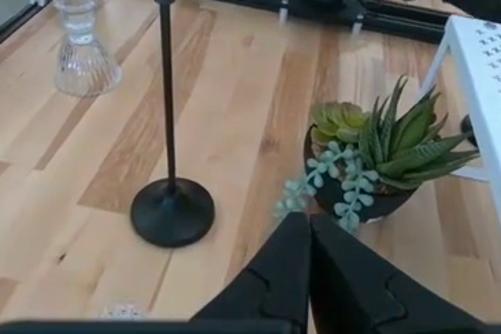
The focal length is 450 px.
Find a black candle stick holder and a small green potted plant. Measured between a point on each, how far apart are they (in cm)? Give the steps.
Black candle stick holder: pixel (173, 206), depth ≈ 35.3 cm
Small green potted plant: pixel (377, 152), depth ≈ 32.6 cm
Gap in the image plane ≈ 16.0 cm
Depth gap = 35.3 - 32.6 = 2.7 cm
Total distance = √(gap in the image plane² + depth gap²) = √(16.0² + 2.7²) = 16.2 cm
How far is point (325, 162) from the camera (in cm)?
33.9
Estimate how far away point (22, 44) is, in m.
0.506
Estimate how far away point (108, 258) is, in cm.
33.0
